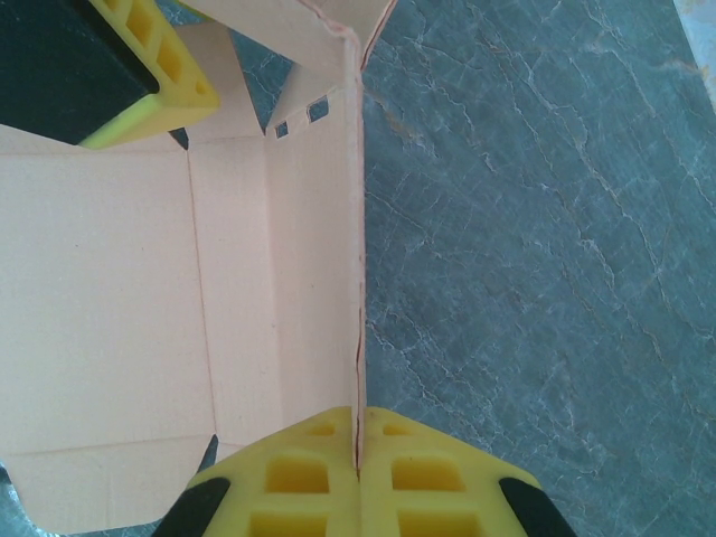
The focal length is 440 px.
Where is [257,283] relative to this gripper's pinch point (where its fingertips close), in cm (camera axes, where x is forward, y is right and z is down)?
(11.4, -5.0, -2.6)

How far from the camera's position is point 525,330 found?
0.28m

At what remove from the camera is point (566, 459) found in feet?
0.95

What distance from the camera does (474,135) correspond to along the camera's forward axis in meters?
0.28

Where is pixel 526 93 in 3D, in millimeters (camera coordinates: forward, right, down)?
(289, 109, -114)

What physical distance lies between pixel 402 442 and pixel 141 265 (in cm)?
16.8

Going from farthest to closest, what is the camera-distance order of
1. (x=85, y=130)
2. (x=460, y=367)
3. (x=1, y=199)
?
(x=460, y=367) > (x=1, y=199) > (x=85, y=130)

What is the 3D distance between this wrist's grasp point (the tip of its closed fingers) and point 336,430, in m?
0.01

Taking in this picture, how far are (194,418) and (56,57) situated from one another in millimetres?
169

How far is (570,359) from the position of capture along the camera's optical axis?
0.29 meters

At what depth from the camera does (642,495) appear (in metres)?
0.31

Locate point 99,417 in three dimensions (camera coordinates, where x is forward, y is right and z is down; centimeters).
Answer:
(20.3, -12.4, 7.2)

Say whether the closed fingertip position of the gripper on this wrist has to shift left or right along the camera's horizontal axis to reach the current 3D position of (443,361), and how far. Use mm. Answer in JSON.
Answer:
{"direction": "right", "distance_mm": 49}

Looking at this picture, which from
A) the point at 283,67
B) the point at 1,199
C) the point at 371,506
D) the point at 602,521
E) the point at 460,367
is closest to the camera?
the point at 371,506

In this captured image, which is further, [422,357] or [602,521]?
[602,521]

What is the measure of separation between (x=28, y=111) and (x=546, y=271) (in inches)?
10.94

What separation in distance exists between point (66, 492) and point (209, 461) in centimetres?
6.5

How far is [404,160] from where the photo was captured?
0.869 feet

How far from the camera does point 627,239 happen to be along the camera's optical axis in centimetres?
30.9

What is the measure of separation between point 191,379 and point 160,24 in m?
0.16

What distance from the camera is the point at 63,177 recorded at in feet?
0.62

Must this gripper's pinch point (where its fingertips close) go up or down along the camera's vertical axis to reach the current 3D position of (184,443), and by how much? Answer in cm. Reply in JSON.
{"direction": "down", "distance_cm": 5.2}

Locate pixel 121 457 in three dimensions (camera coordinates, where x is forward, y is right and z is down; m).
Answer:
(0.206, -0.115, 0.092)

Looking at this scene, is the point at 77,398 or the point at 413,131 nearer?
the point at 77,398

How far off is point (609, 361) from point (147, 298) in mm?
294

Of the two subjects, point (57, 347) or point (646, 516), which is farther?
point (646, 516)

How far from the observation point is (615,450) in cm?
30.2
